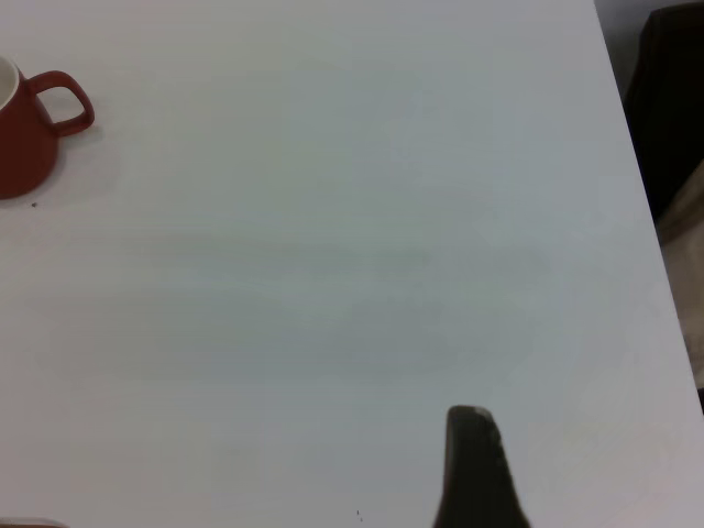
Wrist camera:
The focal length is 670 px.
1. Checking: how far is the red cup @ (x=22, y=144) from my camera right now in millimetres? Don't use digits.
five hundred three millimetres
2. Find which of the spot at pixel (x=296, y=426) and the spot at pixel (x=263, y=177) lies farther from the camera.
the spot at pixel (x=263, y=177)
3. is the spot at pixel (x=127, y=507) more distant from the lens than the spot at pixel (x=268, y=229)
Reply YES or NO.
NO
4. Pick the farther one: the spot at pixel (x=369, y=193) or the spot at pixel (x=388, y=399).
the spot at pixel (x=369, y=193)
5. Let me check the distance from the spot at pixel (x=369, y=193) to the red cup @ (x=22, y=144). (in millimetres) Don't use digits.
two hundred sixty-nine millimetres
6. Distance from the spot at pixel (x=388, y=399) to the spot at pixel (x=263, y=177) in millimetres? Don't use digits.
two hundred nineteen millimetres
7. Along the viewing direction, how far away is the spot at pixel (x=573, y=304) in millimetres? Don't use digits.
five hundred twenty-three millimetres
